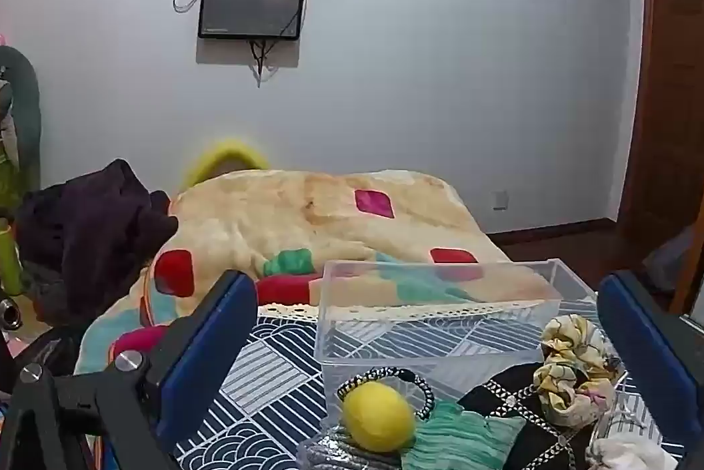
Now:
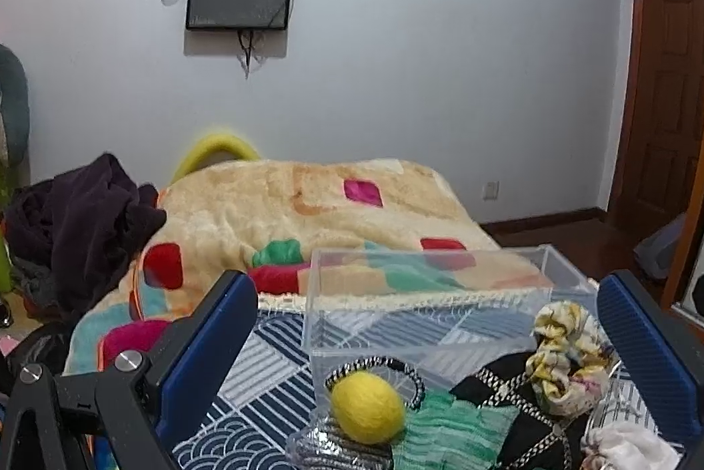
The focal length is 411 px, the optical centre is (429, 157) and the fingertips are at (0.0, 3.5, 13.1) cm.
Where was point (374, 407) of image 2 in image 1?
[384, 417]
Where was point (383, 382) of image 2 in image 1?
[393, 392]
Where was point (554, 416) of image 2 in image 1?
[559, 426]
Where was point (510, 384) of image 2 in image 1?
[517, 395]
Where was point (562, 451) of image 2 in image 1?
[567, 461]
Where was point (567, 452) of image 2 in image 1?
[571, 462]
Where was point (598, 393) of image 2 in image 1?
[603, 405]
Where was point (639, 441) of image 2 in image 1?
[643, 453]
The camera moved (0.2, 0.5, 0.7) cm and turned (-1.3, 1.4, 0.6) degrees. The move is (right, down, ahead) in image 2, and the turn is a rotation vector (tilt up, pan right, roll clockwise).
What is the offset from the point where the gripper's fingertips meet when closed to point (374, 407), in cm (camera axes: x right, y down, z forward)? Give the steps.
In image 1: (384, 417)
Lens distortion: too large to triangulate
Depth by eye ~ 20.6 cm
Right of the camera ~ -3.2 cm
Down from the camera ~ 14.5 cm
Offset = (right, down, depth) - fingertips = (-3.2, 14.5, 20.6) - (0.0, 3.5, 13.1) = (-3.2, 11.0, 7.5) cm
Between the fingers? no
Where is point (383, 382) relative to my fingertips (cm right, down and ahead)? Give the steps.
In image 1: (393, 392)
Lens distortion: too large to triangulate
Depth by eye ~ 22.3 cm
Right of the camera ~ -2.8 cm
Down from the camera ~ 13.7 cm
Offset = (right, down, depth) - fingertips = (-2.8, 13.7, 22.3) - (0.0, 3.5, 13.1) = (-2.8, 10.2, 9.2) cm
Between the fingers? no
